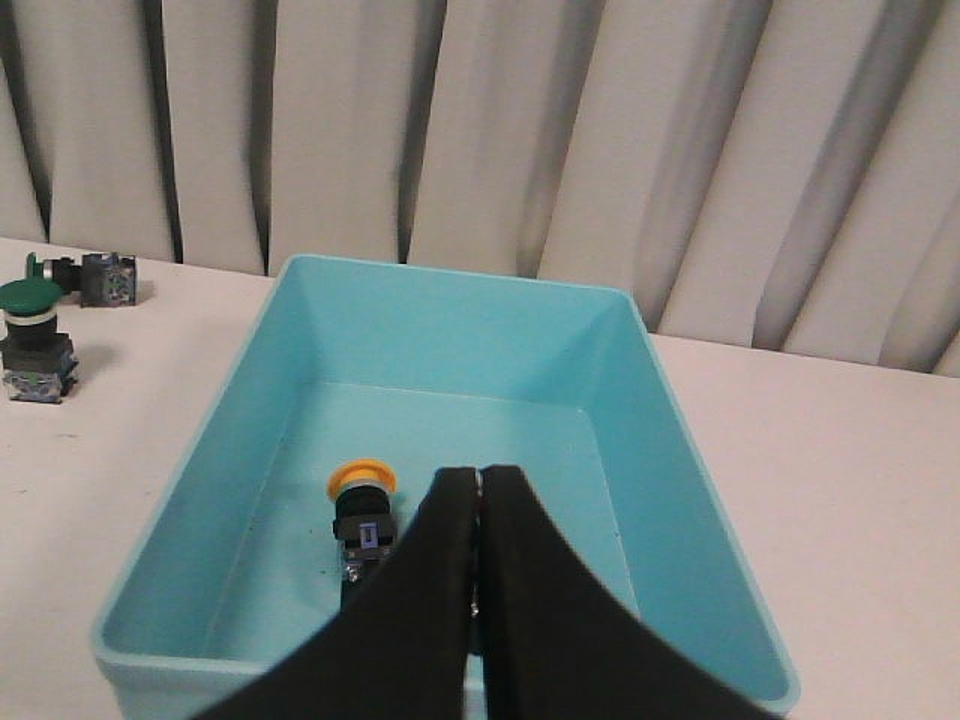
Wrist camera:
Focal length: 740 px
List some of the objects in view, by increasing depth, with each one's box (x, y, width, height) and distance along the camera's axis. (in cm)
1. light blue plastic bin: [93, 256, 705, 464], 54.1 cm
2. beige curtain: [0, 0, 960, 376], 58.3 cm

